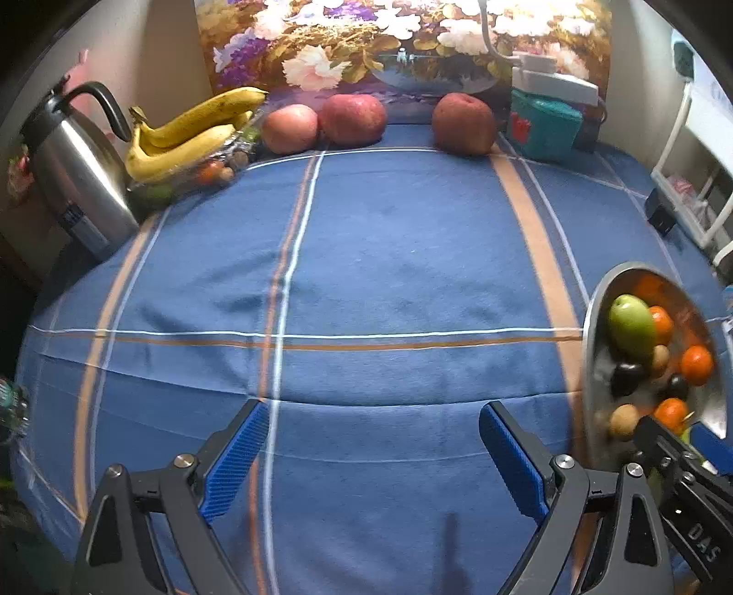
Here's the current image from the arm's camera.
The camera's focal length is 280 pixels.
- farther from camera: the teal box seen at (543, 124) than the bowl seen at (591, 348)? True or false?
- True
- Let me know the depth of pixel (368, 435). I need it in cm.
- Around 15.0 cm.
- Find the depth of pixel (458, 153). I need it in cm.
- I'd say 26.2 cm.
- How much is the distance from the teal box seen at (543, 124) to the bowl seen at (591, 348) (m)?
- It comes to 0.272 m.
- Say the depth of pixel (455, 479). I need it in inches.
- It's about 5.3 in away.
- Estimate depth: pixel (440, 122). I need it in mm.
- Pixel (440, 122) sits about 240 mm away.
